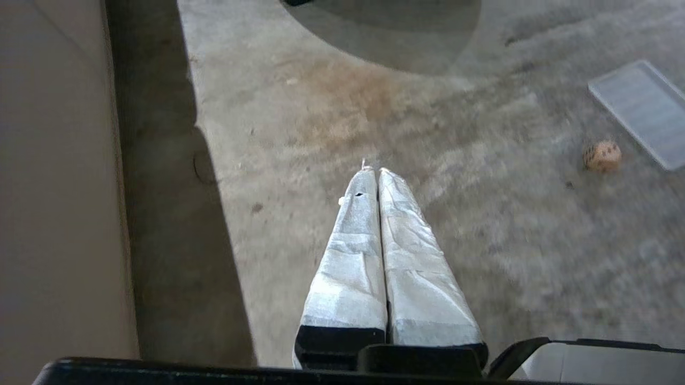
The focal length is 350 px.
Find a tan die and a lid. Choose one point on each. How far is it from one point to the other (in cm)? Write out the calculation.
Tan die: pixel (601, 155), depth ≈ 72.8 cm
Lid: pixel (642, 109), depth ≈ 82.6 cm
Difference in the image plane ≈ 21.1 cm
Depth difference = 82.6 - 72.8 = 9.8 cm
Total distance = √(difference in the image plane² + depth difference²) = √(21.1² + 9.8²) = 23.3 cm
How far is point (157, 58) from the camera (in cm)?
92.0
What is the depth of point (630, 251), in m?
0.696
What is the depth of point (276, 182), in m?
0.770
